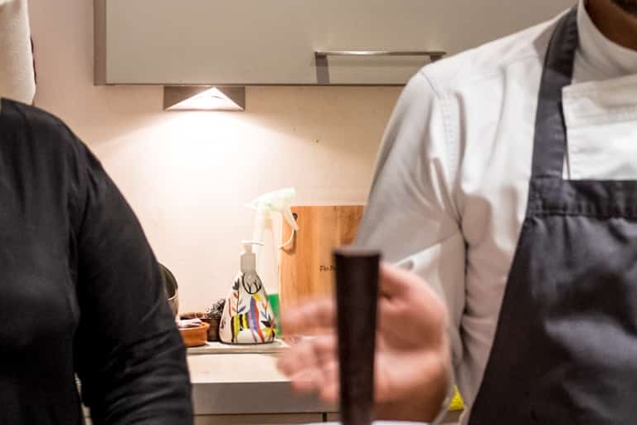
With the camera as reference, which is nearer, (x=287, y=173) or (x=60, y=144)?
(x=60, y=144)

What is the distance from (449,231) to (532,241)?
0.12 metres

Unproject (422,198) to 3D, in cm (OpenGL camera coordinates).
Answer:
(12, 2, -177)

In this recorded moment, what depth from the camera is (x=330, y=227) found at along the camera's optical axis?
3290 millimetres

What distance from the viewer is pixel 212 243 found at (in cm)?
329

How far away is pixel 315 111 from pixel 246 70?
395mm

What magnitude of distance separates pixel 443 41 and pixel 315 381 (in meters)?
2.02

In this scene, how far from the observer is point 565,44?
5.88 ft

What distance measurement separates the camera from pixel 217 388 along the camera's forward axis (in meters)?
2.72

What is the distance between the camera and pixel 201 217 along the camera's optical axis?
3.28 m

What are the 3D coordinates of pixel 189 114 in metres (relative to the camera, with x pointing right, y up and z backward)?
(-0.28, 0.21, -3.27)

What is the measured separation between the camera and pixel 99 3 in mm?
3114

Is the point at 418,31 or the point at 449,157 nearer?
the point at 449,157

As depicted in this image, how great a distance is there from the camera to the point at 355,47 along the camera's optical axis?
301cm

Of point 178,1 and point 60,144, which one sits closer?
point 60,144

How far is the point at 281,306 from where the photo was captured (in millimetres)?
3189

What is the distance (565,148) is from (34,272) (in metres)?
0.60

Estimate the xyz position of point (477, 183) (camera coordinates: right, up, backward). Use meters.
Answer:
(0.17, 0.03, -1.72)

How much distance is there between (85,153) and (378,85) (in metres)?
1.39

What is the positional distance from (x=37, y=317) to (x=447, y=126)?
52cm

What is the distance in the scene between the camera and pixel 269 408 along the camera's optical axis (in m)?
2.76
